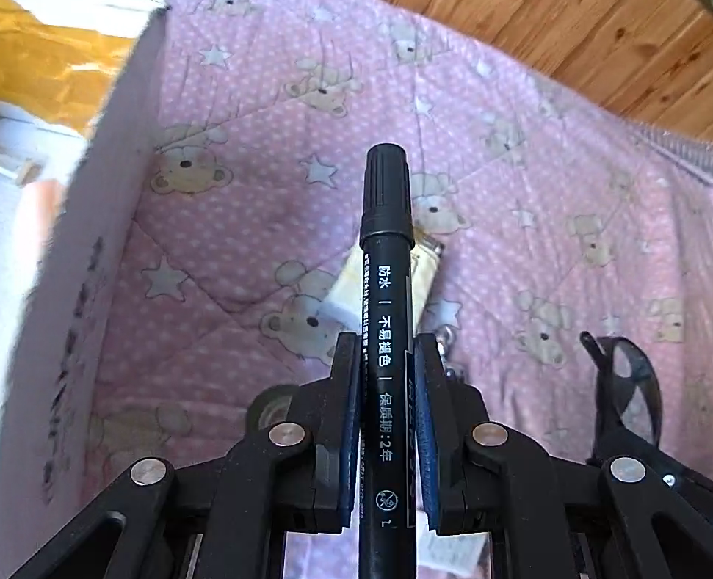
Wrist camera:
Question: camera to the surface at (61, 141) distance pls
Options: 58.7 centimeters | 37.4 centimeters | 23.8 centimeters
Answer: 23.8 centimeters

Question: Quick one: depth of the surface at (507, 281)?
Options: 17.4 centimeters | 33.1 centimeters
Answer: 33.1 centimeters

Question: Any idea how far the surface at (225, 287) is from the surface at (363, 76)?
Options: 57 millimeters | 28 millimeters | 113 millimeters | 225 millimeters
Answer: 225 millimeters

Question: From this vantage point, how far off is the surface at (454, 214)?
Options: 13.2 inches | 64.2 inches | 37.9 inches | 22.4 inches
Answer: 13.2 inches

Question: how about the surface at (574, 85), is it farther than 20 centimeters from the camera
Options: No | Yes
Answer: Yes

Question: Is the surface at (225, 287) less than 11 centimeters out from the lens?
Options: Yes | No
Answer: No

